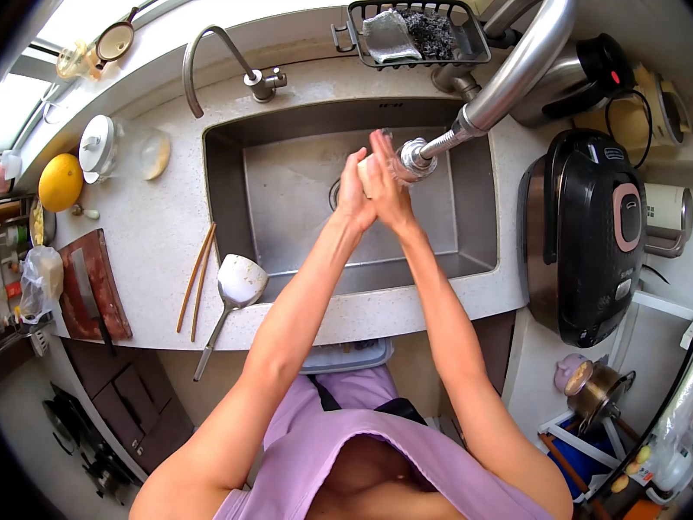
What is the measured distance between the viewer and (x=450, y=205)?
26.84 inches

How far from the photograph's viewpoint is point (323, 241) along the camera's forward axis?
0.36m

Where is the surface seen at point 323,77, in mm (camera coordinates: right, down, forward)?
(-46, -322, 392)

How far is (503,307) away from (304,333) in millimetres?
428

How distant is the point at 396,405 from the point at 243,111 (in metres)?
0.64

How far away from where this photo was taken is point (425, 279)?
36.1cm

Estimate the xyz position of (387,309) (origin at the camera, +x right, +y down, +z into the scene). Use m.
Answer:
(0.076, 0.093, 0.489)

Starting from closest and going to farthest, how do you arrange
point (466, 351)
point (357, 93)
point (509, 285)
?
point (466, 351) < point (357, 93) < point (509, 285)

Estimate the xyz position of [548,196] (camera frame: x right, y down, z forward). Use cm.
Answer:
(29.2, -9.2, 29.7)

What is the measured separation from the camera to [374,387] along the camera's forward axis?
1.887 feet

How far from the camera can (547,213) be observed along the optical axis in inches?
12.09

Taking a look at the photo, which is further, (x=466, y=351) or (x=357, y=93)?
(x=357, y=93)

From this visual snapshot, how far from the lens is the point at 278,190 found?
658 mm

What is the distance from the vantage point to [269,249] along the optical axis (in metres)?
0.70

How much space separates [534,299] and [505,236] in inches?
5.75

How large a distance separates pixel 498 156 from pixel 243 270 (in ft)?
1.78

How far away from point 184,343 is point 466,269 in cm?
74.8

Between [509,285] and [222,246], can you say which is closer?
[509,285]

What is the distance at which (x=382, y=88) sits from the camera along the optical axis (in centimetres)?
39.9

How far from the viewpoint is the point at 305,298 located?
0.34m

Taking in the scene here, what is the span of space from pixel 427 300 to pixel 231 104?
48.2cm

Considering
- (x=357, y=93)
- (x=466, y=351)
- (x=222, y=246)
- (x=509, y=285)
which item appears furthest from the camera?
(x=222, y=246)

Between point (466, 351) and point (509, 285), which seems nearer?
point (466, 351)
